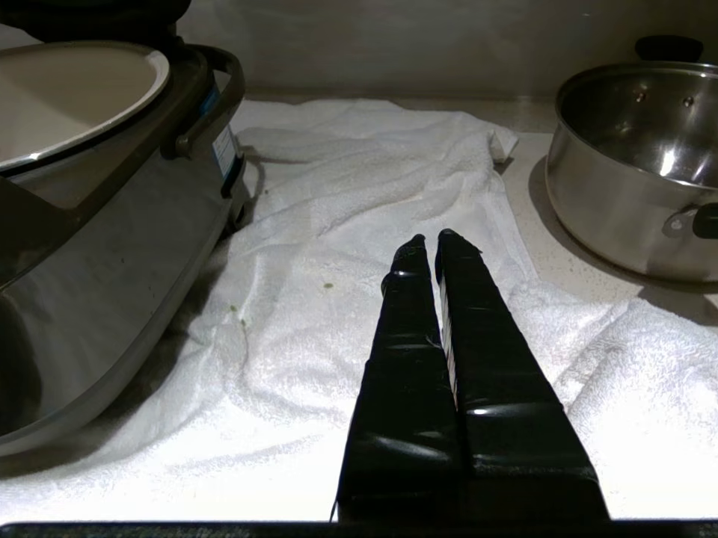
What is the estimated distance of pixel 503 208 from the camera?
49.3 centimetres

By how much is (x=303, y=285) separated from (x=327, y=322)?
0.05m

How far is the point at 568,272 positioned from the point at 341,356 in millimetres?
228

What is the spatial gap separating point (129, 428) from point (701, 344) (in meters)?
0.38

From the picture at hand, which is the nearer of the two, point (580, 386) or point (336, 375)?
point (580, 386)

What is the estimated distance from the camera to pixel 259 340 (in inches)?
15.31

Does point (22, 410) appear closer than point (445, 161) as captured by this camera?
Yes

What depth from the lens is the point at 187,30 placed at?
651 mm

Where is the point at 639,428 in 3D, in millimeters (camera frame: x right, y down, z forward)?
(152, 86, 244)

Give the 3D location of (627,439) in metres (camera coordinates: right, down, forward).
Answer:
(0.144, 0.092, 0.243)

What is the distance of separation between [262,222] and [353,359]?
0.592 feet

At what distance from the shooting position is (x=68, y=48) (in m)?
0.44

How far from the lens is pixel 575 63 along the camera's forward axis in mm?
582

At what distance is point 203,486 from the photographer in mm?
307

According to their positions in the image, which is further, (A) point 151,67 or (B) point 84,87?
(B) point 84,87

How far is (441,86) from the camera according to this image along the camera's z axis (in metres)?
0.63

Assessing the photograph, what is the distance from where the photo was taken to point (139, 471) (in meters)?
0.32

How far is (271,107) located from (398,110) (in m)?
0.17

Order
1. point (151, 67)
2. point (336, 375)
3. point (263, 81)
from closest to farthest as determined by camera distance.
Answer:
point (336, 375), point (151, 67), point (263, 81)

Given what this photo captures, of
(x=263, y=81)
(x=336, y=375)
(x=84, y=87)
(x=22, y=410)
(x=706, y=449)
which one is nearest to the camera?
(x=706, y=449)

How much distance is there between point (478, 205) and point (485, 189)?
25 millimetres

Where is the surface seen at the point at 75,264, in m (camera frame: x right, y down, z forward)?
(-0.152, -0.002, 0.274)

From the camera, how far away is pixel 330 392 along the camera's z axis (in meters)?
0.35
